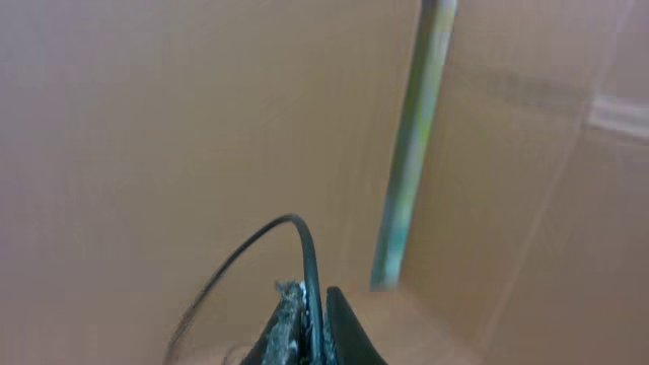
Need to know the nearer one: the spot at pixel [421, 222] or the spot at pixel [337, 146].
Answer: the spot at pixel [337, 146]
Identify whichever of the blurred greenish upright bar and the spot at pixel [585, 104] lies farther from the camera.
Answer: the blurred greenish upright bar
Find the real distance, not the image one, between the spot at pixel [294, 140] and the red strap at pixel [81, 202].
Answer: The camera can't see the red strap from here.
